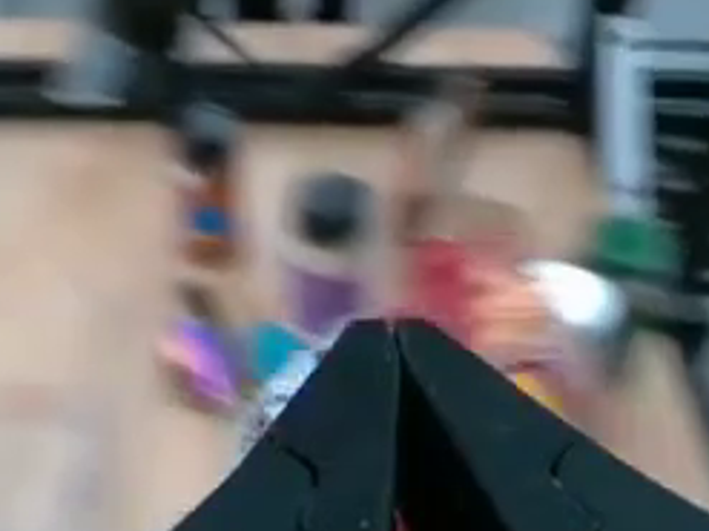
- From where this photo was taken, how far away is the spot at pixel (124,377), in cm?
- 57.0cm or so.
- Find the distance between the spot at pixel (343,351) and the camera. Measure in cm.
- Approximately 9.8cm.
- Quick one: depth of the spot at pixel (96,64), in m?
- About 0.808m from the camera.
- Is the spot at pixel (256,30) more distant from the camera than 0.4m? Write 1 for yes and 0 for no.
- 1
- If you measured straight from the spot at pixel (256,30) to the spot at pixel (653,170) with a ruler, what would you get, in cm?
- Around 38.9cm, point to point.
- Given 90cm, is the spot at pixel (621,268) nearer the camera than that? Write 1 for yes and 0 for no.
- 1
